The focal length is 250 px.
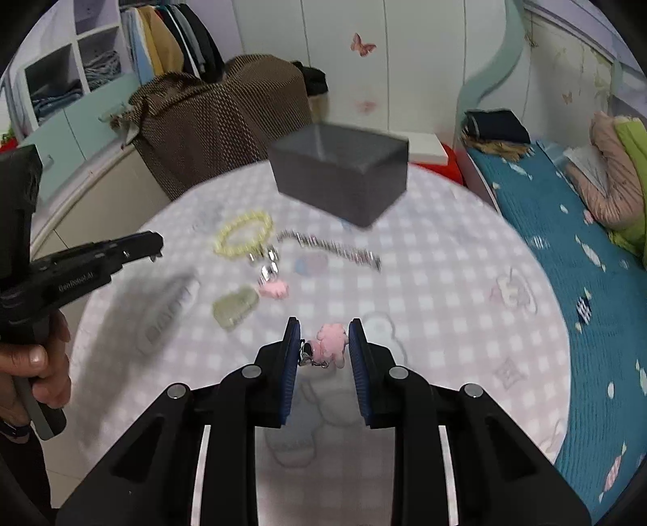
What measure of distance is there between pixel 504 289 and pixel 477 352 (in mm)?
70

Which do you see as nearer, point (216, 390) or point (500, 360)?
point (216, 390)

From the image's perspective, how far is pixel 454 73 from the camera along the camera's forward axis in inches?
33.01

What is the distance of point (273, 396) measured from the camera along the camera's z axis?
6.5 centimetres

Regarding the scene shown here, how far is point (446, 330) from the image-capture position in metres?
0.168

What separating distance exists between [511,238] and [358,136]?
8.12 inches

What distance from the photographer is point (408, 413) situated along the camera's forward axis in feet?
0.174

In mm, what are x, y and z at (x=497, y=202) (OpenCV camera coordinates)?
(611, -216, 702)

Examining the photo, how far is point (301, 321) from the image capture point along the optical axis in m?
0.193

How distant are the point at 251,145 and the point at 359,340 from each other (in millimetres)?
668

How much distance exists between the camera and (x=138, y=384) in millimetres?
162

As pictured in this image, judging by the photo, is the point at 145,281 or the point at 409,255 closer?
the point at 409,255

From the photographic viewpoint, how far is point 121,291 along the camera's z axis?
9.56 inches

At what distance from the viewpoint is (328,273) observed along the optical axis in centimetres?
22.1

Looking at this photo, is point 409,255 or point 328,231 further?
point 328,231

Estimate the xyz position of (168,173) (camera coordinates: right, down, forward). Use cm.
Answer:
(-58.4, -34.2, 77.0)

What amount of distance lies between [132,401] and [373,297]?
0.788 ft

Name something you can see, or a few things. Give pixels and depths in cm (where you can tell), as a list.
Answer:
- pale green jade pendant (235, 306): 20.1 cm
- teal cover (566, 251)
- pink flower earring (333, 343): 12.5 cm
